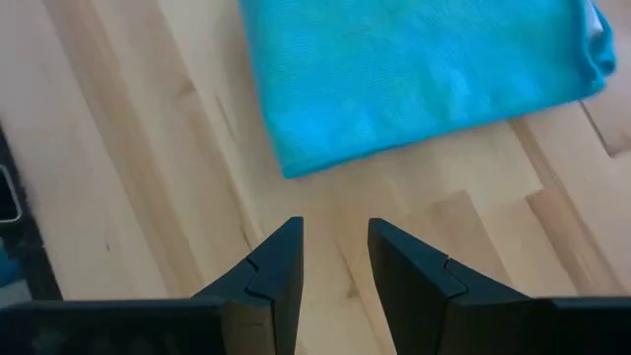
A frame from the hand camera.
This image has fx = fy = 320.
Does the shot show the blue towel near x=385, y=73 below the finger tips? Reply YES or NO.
NO.
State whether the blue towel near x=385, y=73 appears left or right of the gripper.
To grasp the blue towel near x=385, y=73, the jaws have to slide right.
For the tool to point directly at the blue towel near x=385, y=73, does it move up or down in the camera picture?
From the wrist cam's viewpoint, getting the tool on the blue towel near x=385, y=73 means going up.
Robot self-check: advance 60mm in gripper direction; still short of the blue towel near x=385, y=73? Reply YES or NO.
YES
